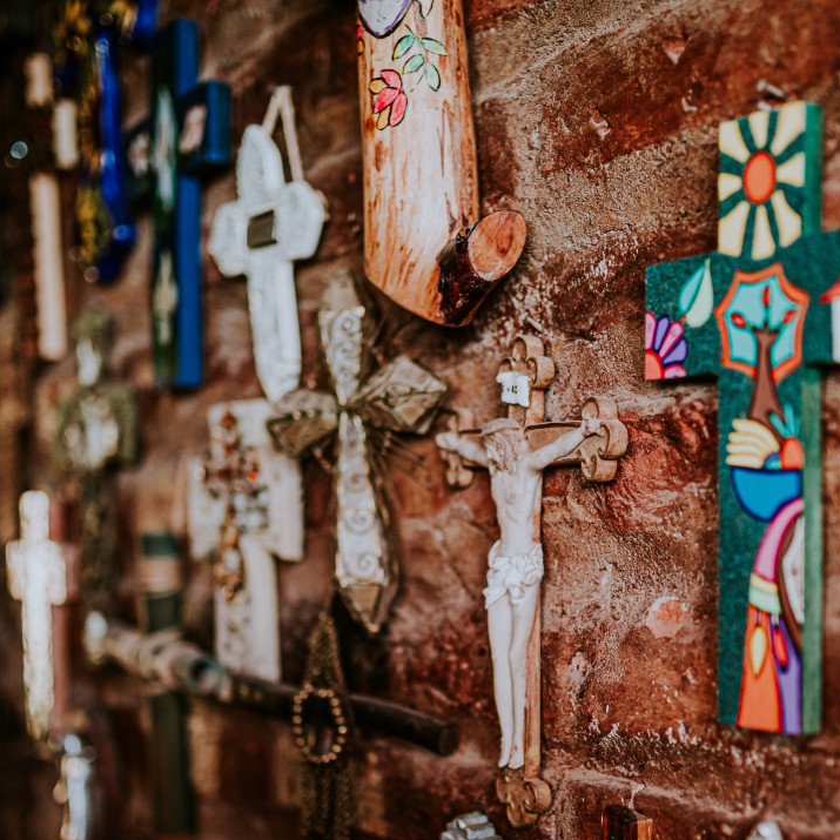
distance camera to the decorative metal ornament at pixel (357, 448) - 61cm.
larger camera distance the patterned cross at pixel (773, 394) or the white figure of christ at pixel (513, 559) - The white figure of christ.
